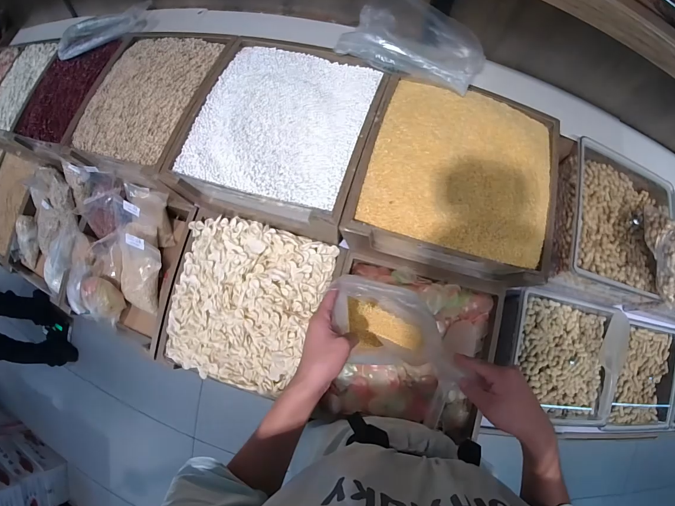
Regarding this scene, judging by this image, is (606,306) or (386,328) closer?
(386,328)

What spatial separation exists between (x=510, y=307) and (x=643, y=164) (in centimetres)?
48.2

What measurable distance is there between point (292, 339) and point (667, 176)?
94.8 cm

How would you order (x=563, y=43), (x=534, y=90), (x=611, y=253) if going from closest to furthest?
(x=563, y=43), (x=611, y=253), (x=534, y=90)

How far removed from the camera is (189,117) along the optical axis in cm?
60.7

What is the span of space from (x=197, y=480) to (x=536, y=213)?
2.108 feet

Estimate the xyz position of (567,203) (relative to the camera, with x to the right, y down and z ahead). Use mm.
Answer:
(455, -102, 611)

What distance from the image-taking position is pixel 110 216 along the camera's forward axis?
72.2 centimetres

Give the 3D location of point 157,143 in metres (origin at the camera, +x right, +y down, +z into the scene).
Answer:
(-0.358, -0.200, 0.610)

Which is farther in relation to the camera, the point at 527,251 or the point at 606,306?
the point at 606,306

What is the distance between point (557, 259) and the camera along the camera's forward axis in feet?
1.998

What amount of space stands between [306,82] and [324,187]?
22.5 centimetres

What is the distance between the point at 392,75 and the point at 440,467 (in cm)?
63.5

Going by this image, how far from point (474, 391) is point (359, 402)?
0.314 meters

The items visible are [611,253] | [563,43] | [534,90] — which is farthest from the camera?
[534,90]

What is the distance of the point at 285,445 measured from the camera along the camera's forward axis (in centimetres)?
44.2

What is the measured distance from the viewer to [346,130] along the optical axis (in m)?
0.618

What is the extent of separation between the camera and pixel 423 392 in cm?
66.4

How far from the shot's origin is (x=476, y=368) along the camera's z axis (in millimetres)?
421

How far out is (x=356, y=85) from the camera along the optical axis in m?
0.636

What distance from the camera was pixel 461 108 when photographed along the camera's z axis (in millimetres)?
553

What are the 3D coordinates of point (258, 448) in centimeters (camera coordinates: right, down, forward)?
(-11.9, 25.5, 42.5)

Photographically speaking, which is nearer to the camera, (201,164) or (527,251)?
(527,251)
